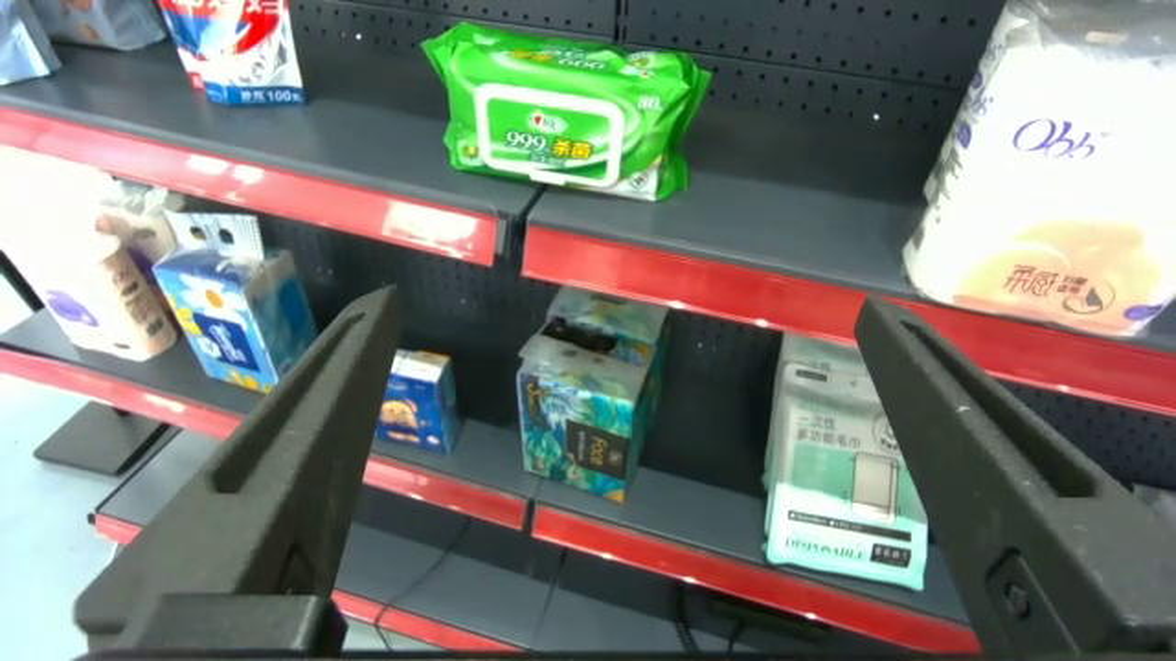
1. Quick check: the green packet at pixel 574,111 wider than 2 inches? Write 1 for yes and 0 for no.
1
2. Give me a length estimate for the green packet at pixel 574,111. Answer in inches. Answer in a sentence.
Measured along its longest side, the green packet at pixel 574,111 is about 7.1 inches.
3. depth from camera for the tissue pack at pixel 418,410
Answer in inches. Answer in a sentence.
The tissue pack at pixel 418,410 is at a depth of 27.2 inches.
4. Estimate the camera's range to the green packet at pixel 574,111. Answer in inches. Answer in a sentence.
Seen from the camera, the green packet at pixel 574,111 lies at a depth of 17.2 inches.
